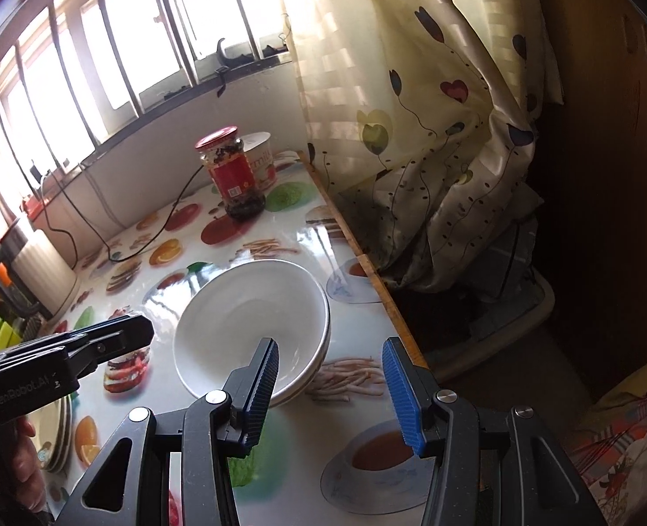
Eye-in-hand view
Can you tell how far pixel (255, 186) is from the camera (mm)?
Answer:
385 millimeters.
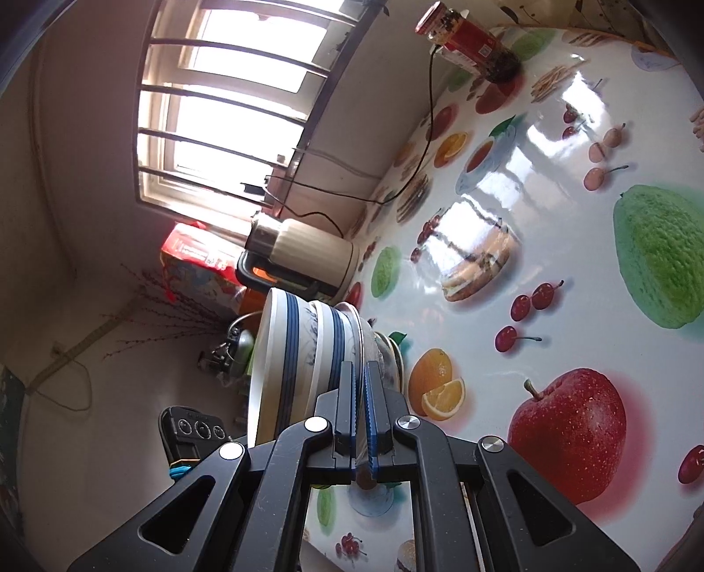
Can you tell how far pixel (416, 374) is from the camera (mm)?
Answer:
263 millimeters.
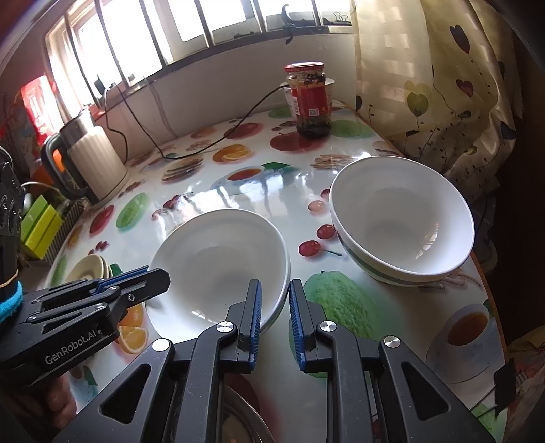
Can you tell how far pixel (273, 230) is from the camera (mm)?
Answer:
144 millimeters.
